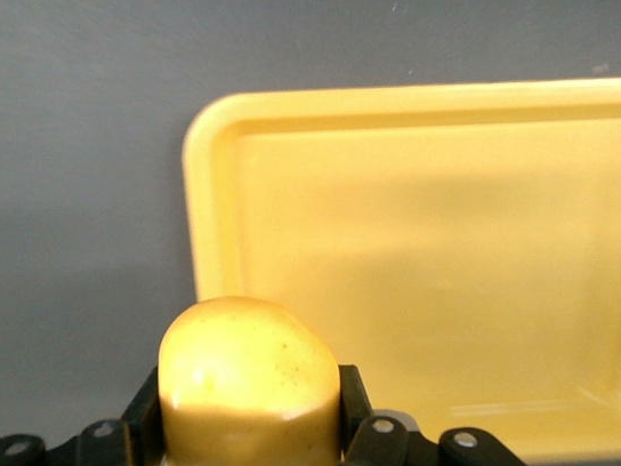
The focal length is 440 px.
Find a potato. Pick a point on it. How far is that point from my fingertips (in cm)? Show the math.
Where the fingertips would meet: pixel (256, 406), depth ≈ 16.4 cm
Potato: pixel (248, 383), depth ≈ 12.9 cm
Ahead = object depth − fingertip depth = 12.9 − 16.4 = -3.5 cm
Right of the fingertips ≈ 0.0 cm
Down from the fingertips ≈ -2.0 cm
Straight-line distance = √(ahead² + right² + down²) = √((-3.5)² + 0.0² + (-2.0)²) = 4.0 cm
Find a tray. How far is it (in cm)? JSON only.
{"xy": [464, 246], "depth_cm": 30.7}
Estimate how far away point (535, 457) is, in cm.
31.3
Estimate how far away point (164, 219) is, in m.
0.30
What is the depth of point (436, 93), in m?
0.25
